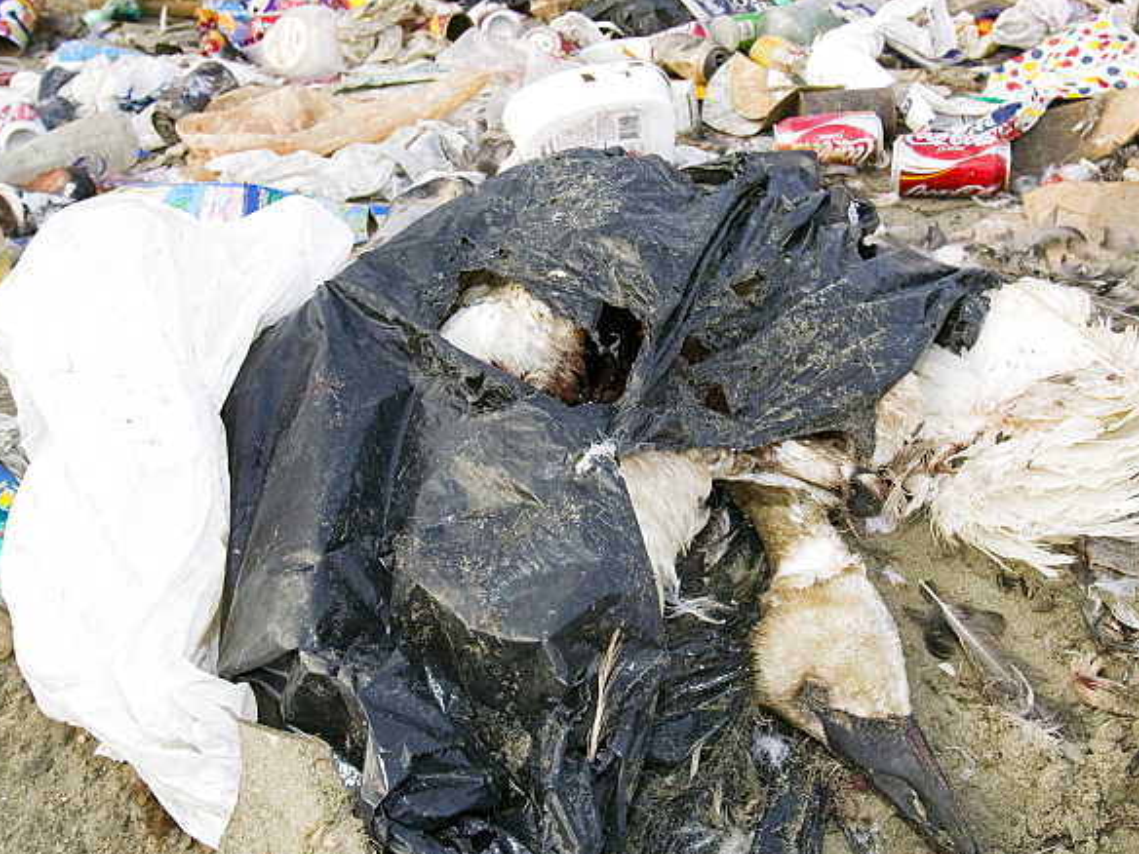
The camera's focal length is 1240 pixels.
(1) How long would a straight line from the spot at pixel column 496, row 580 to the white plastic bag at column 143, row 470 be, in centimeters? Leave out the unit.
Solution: 21.3
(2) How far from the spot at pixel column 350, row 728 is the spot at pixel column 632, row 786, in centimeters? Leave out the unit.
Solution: 14.9
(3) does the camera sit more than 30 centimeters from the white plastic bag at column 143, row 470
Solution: yes
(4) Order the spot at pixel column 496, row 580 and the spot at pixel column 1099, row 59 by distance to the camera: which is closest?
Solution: spot at pixel column 496, row 580
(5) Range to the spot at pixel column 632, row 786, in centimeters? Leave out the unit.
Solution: 64.4
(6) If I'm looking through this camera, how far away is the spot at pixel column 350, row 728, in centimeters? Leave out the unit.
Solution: 62.3
